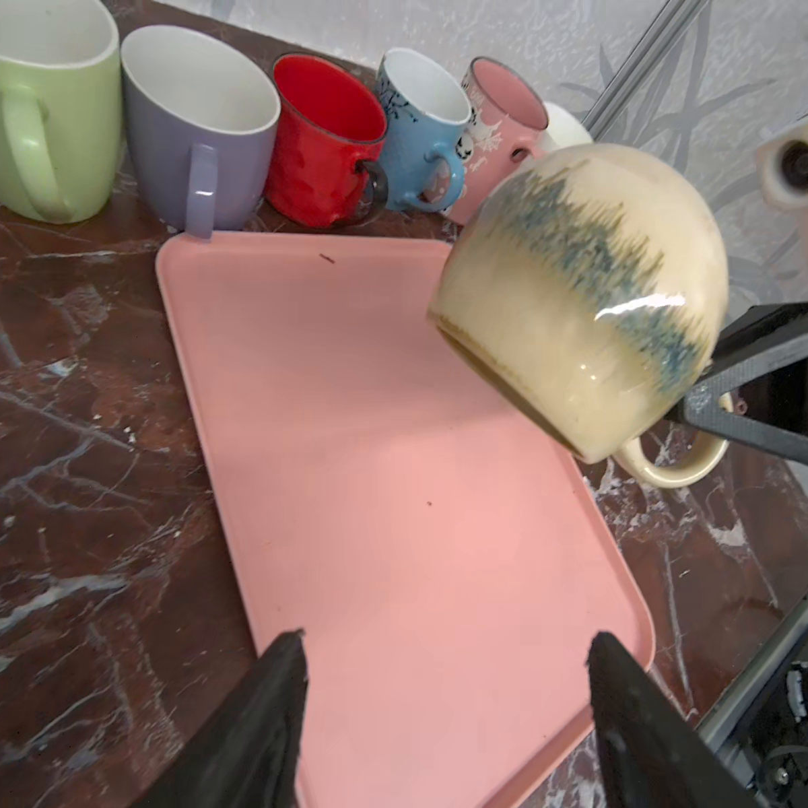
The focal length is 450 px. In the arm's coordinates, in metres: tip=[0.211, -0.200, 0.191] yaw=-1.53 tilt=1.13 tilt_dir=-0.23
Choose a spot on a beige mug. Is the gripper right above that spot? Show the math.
Beige mug: pixel (578, 304)
Spot straight below the gripper: (269, 704)
Gap right in the image ≈ 0.031 m
Gap up in the image ≈ 0.089 m
Image right, in the arm's axes = (cos(yaw), sin(yaw)) = (cos(-1.53), sin(-1.53)) = (0.041, -0.999)
Image up, in the arm's axes = (-sin(yaw), cos(yaw)) = (0.999, 0.041)
Move = gap right × image right + gap up × image up = 0.031 × (0.041, -0.999) + 0.089 × (0.999, 0.041) = (0.090, -0.027) m
Goal = tip + move = (0.211, -0.200) + (0.090, -0.027) = (0.301, -0.227) m
Length of the move = √(0.090² + (-0.027)²) = 0.094 m
Lined up (within 0.02 m)? 0.094 ≥ 0.02, so no
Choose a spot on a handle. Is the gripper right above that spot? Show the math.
Handle: pixel (201, 186)
Spot straight below the gripper: (269, 704)
Gap right in the image ≈ -0.101 m
Gap up in the image ≈ 0.234 m
Image right, in the arm's axes = (cos(yaw), sin(yaw)) = (cos(-1.53), sin(-1.53)) = (0.041, -0.999)
Image up, in the arm's axes = (-sin(yaw), cos(yaw)) = (0.999, 0.041)
Move = gap right × image right + gap up × image up = -0.101 × (0.041, -0.999) + 0.234 × (0.999, 0.041) = (0.230, 0.110) m
Goal = tip + move = (0.211, -0.200) + (0.230, 0.110) = (0.441, -0.090) m
Length of the move = √(0.230² + 0.110²) = 0.255 m
Lined up (within 0.02 m)? 0.255 ≥ 0.02, so no
